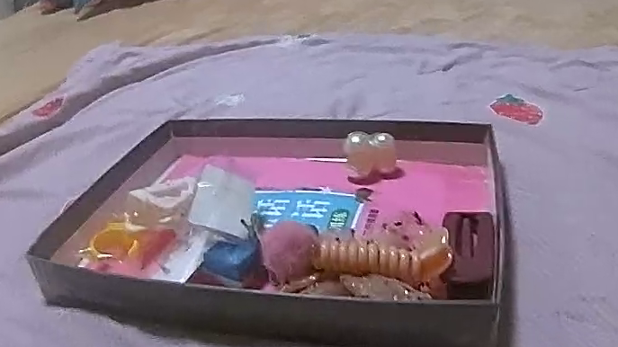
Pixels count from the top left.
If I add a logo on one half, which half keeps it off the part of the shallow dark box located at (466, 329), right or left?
left
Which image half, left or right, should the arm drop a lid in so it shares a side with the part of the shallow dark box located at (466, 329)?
right
